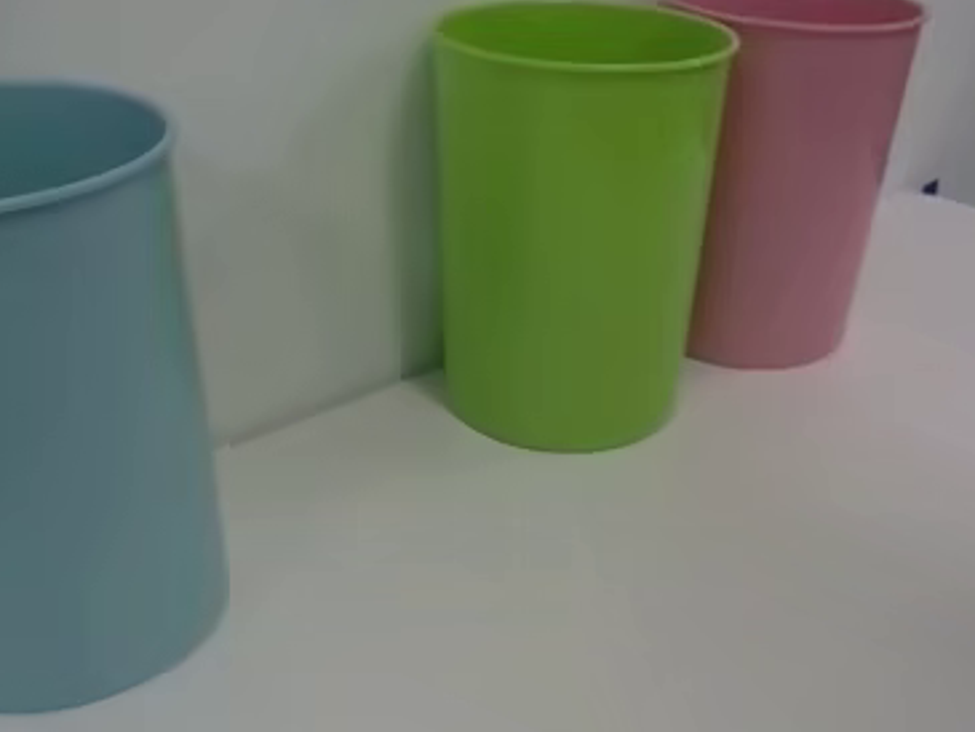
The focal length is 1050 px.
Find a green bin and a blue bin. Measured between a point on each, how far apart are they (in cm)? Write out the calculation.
Green bin: at (575, 185), depth: about 53.2 cm
Blue bin: at (49, 458), depth: about 38.5 cm
Offset across the image: about 24.7 cm
Depth offset = 53.2 - 38.5 = 14.7 cm
Straight-line distance = sqrt(offset across the image^2 + depth offset^2) = sqrt(24.7^2 + 14.7^2) = 28.7 cm
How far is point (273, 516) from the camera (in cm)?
56.7
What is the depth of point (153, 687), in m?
0.463
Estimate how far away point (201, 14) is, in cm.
49.7
